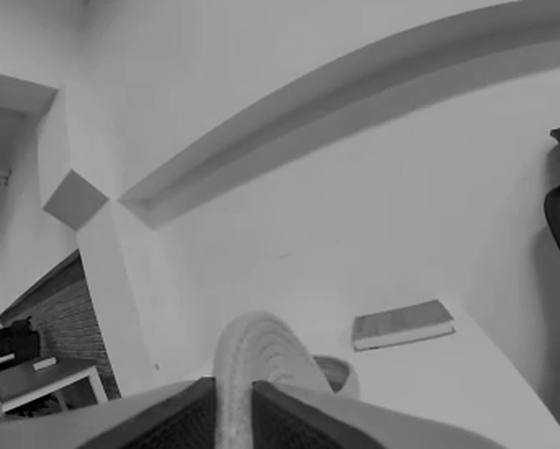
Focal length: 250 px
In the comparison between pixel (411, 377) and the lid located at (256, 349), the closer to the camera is the lid located at (256, 349).
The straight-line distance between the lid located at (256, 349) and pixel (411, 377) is 44.7 cm.
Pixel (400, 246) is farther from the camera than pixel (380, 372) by 26.1 cm.
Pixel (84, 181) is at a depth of 82.3 cm.
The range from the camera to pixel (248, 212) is 88.3 cm.
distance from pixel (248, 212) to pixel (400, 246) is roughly 50.9 cm
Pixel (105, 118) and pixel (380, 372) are 141.2 cm apart.
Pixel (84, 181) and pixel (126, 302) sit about 54.5 cm from each other.
